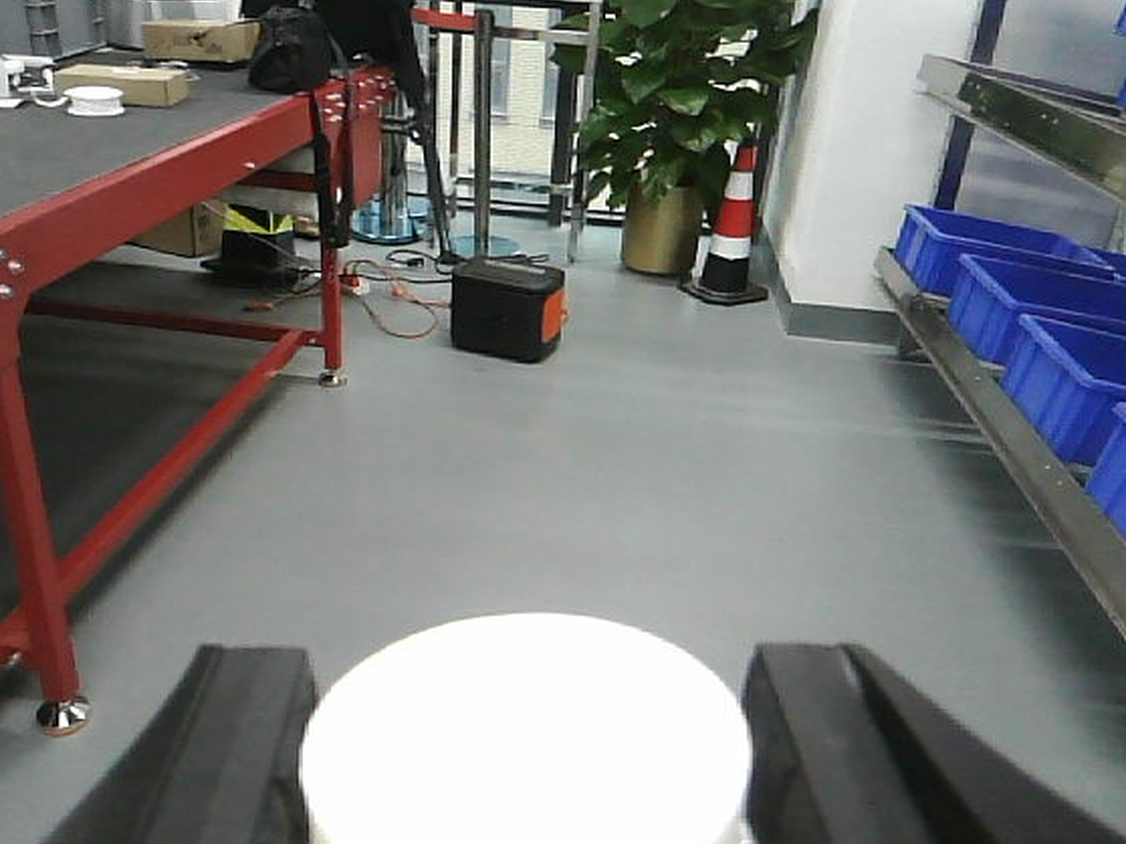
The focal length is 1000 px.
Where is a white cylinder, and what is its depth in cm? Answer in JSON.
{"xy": [525, 780], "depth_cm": 9.4}
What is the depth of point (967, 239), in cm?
253.1
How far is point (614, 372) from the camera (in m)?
2.883
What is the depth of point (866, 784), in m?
0.094
